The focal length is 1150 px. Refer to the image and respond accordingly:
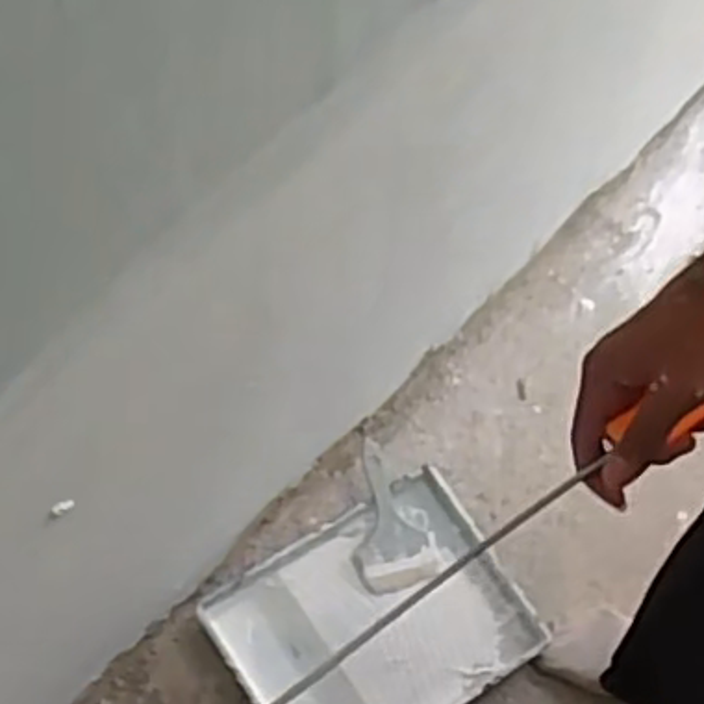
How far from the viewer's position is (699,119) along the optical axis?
5.867 ft

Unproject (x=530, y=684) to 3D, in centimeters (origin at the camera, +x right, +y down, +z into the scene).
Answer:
(23.0, 42.7, 144.3)

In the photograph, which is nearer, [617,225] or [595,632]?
[595,632]

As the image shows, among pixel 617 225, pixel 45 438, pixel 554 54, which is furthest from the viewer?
pixel 617 225

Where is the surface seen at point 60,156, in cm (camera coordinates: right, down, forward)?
(-15.0, -9.9, 61.0)

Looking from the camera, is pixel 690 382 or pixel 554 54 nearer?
pixel 690 382

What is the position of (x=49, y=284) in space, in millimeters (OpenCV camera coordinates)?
(-175, -38, 680)

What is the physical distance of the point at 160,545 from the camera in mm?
1268

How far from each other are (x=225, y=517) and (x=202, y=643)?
20.5 cm

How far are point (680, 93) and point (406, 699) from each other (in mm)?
960

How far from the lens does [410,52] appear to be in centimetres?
87.1

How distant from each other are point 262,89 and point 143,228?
0.358 ft

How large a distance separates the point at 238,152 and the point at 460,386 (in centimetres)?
93.6

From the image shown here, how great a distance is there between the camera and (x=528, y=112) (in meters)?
1.211

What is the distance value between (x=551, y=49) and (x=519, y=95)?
51 mm

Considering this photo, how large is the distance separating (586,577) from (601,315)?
1.313 ft

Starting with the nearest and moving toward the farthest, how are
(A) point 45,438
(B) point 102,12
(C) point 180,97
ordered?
(B) point 102,12 → (C) point 180,97 → (A) point 45,438

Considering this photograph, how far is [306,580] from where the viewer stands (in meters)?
1.480

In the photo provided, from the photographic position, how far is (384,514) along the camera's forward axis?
1.480m

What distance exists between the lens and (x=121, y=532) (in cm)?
114.6

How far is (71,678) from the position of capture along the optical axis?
1.349 m

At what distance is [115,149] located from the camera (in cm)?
64.1

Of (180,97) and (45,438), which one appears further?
(45,438)
